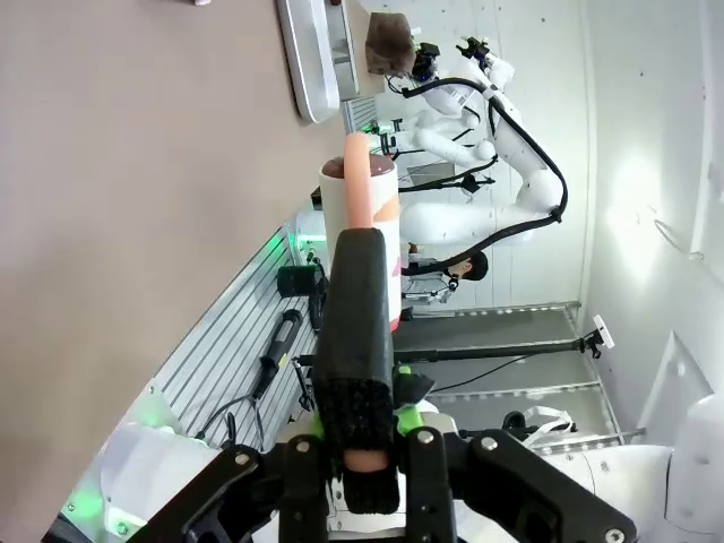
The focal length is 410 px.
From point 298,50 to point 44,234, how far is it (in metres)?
0.710

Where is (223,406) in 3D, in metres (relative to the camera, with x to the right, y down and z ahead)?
(-0.262, 0.204, 0.681)

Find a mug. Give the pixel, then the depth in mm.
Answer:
(360, 227), 165 mm

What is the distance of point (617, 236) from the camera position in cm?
324.0

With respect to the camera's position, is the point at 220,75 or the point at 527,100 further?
the point at 527,100

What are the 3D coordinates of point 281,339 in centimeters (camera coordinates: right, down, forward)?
(-20.5, 10.9, 92.6)

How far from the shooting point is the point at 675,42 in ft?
5.610

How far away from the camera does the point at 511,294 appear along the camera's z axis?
4600 millimetres

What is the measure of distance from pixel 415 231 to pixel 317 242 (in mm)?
276

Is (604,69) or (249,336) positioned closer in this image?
(249,336)

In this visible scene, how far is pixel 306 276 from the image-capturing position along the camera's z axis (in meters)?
1.006

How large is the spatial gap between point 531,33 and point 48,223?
4.392 m

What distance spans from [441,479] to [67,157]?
325 millimetres

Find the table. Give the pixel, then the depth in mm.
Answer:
[147,171], 340 mm

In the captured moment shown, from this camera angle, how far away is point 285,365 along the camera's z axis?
0.971 meters

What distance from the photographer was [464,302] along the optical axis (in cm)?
473.5

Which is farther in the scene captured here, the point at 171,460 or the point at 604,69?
the point at 604,69

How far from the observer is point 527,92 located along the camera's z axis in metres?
3.579

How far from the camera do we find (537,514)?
0.271ft
